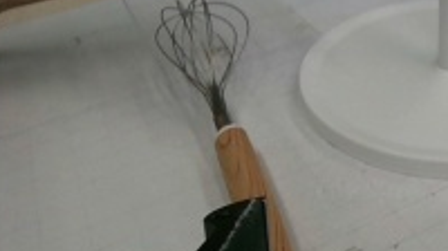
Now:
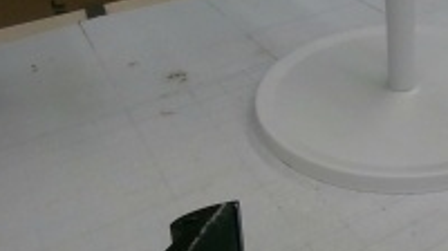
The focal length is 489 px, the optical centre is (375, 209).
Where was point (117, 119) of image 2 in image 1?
[160, 94]
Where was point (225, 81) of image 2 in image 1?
[267, 57]
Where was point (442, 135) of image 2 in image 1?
out of view
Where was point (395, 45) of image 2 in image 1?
[447, 21]
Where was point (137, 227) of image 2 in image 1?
[181, 206]
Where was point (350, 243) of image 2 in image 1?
[398, 229]
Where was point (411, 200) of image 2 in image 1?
out of view
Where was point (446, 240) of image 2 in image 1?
out of view
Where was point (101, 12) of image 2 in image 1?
out of view
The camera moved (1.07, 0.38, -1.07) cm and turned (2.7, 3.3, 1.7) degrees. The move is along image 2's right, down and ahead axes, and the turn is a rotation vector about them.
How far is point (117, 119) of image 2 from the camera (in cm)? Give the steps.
In image 1: (160, 94)
Lens distortion: small
Without the rotation = (160, 94) rotated by (-2.7, -3.3, -1.7) degrees = (125, 122)
Shift in x = 125 − 117 = 8 px, too small to triangulate
Depth by eye ≈ 34.9 cm
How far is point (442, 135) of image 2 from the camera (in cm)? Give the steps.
In image 1: out of view, so can't triangulate
Depth by eye ≈ 30.3 cm
